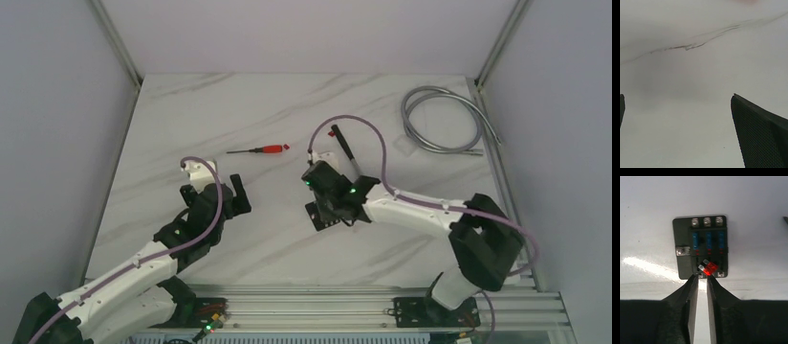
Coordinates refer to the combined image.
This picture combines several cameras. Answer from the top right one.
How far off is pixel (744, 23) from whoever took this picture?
About 296 millimetres.
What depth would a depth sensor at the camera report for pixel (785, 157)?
Pixel (785, 157) sits about 79 millimetres away.
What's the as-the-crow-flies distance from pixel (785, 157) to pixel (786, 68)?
About 248 millimetres apart.
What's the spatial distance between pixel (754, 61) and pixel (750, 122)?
I get 188 millimetres.
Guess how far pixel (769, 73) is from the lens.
The depth is 293 millimetres.
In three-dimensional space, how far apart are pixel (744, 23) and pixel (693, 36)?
Roughly 85 millimetres in a straight line.
